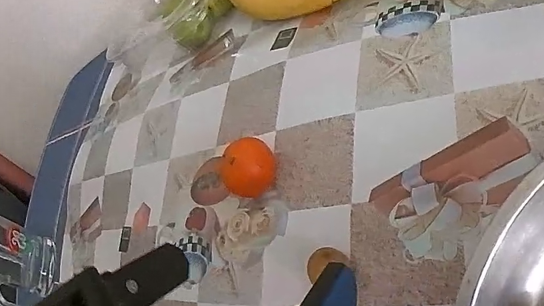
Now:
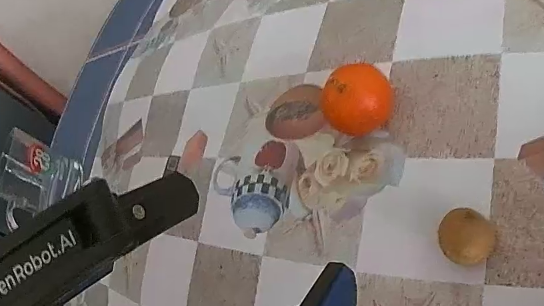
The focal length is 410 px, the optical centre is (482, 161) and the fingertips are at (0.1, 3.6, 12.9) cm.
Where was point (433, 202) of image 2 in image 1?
[309, 245]
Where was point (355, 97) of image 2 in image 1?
[242, 167]
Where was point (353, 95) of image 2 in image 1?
[241, 165]
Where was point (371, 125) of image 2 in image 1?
[261, 188]
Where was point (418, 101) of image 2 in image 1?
[295, 162]
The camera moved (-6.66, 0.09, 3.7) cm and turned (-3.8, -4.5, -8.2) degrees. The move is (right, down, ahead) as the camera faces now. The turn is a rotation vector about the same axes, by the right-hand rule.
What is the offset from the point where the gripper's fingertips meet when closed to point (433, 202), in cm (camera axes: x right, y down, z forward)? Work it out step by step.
In image 1: (309, 245)
Lens distortion: too large to triangulate
Depth by eye ~ 20.1 cm
Right of the camera = (x - centre x) * depth / focal length = (433 - 482) * 20.1 / 410 = -2.4 cm
Down from the camera = (y - centre y) * depth / focal length = (202 - 161) * 20.1 / 410 = 2.0 cm
From the fingertips = (right, down, depth) - fingertips = (-2.4, 2.0, 20.1) - (0.1, 3.6, 12.9) = (-2.5, -1.6, 7.2) cm
Between the fingers? no
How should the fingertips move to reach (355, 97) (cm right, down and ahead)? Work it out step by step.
In image 1: (242, 167)
Lens distortion: too large to triangulate
Depth by eye ~ 20.0 cm
Right of the camera ~ -6.5 cm
Down from the camera ~ -3.2 cm
From the fingertips = (right, down, depth) - fingertips = (-6.5, -3.2, 20.0) - (0.1, 3.6, 12.9) = (-6.6, -6.8, 7.1) cm
Between the fingers? no
